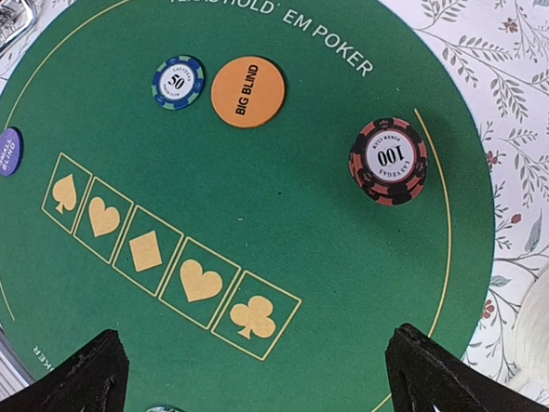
(1) Does the TCP fall short of the orange disc at (247,86) after 30 cm along its heading? Reply YES or NO.
Solution: NO
(2) Does the TCP fall short of the blue chip at (178,84) after 10 cm along its heading? Reply YES or NO.
Solution: YES
(3) gripper cam: up or down to line up with the blue chip at (178,84)? Answer in a sentence.
Solution: In the camera picture, the vertical way to aim at the blue chip at (178,84) is up.
(4) lateral/vertical alignment correction for the orange disc at (247,86)
Answer in a sentence.
Solution: The sideways and vertical offset from the gripper's axis to the orange disc at (247,86) is 0.4 cm left and 6.1 cm up.
(5) Find the left/right offset of the blue chip at (178,84) relative to the tips of the gripper. Answer in a sentence.
Solution: Measured left/right from the fingertips, the blue chip at (178,84) sits 5.3 cm left.
